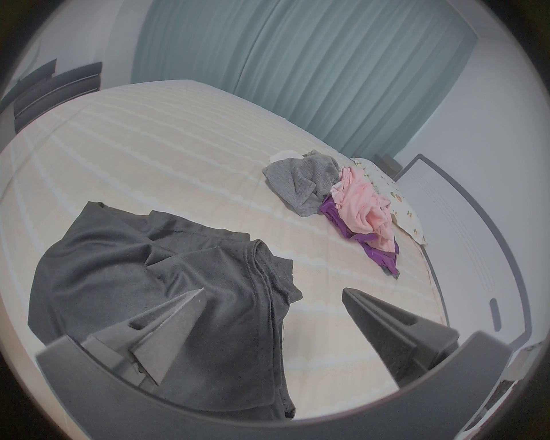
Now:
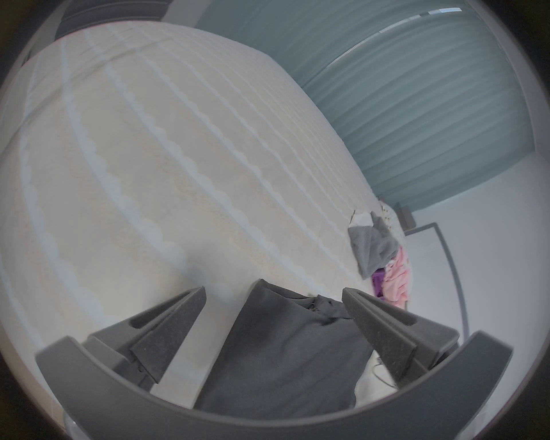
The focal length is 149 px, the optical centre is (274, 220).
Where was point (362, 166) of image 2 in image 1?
[321, 135]
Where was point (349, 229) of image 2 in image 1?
[263, 170]
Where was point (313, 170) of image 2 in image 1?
[205, 136]
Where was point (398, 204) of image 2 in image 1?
[376, 155]
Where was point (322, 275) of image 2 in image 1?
[187, 204]
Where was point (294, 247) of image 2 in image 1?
[149, 185]
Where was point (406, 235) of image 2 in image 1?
[395, 179]
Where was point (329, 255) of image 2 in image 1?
[209, 189]
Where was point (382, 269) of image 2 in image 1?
[329, 196]
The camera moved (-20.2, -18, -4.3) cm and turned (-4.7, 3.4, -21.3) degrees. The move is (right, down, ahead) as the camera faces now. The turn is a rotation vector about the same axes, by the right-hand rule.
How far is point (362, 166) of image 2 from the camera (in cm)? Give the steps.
In image 1: (321, 135)
Lens distortion: too large to triangulate
Depth by eye ≈ 129.9 cm
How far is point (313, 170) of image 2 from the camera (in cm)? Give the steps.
In image 1: (205, 136)
Lens distortion: too large to triangulate
Depth by eye ≈ 35.8 cm
